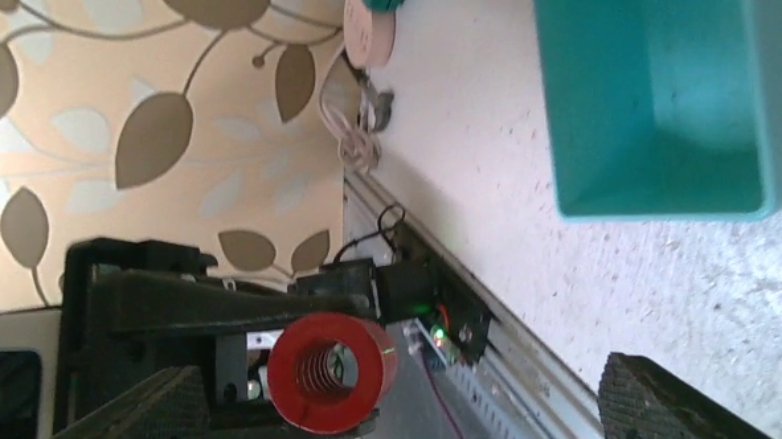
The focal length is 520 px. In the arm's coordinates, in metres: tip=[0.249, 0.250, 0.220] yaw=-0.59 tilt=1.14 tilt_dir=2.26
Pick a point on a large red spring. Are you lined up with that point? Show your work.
Large red spring: pixel (314, 396)
Going straight down, the gripper lands: right of the image
Offset right in the image ≈ -0.039 m
Offset up in the image ≈ -0.024 m
Image right, in the arm's axes = (cos(yaw), sin(yaw)) = (cos(-0.59), sin(-0.59)) = (0.831, -0.556)
Image up, in the arm's axes = (-sin(yaw), cos(yaw)) = (0.556, 0.831)
Move = offset right * image right + offset up * image up = -0.039 * (0.831, -0.556) + (-0.024) * (0.556, 0.831) = (-0.046, 0.002) m
Target = tip + move = (0.249, 0.250) + (-0.046, 0.002) = (0.203, 0.252) m
Distance to move = sqrt((-0.046)^2 + 0.002^2) = 0.046 m
Lined up (within 0.02 m)? 0.046 >= 0.02, so no
